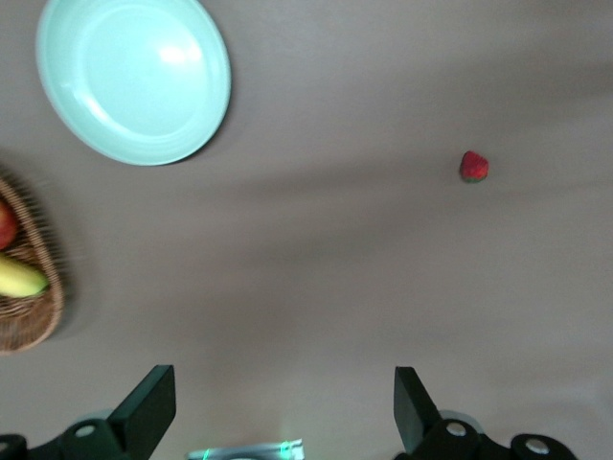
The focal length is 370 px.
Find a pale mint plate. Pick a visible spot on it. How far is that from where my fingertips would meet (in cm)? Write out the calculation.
Where the fingertips would meet: at (286, 374), depth ≈ 16.4 cm
Pale mint plate: at (135, 71), depth ≈ 41.7 cm
Forward = object depth − fingertip depth = 41.7 − 16.4 = 25.3 cm
Right of the fingertips ≈ -18.7 cm
Down from the fingertips ≈ -24.7 cm
Total distance = √(forward² + right² + down²) = √(25.3² + (-18.7)² + (-24.7)²) = 40.0 cm
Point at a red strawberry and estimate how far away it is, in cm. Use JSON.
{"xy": [475, 167], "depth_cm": 44.8}
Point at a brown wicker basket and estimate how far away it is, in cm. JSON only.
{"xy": [29, 318], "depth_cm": 51.3}
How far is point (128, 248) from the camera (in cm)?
49.5
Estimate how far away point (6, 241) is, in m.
0.44
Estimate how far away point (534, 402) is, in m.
0.61
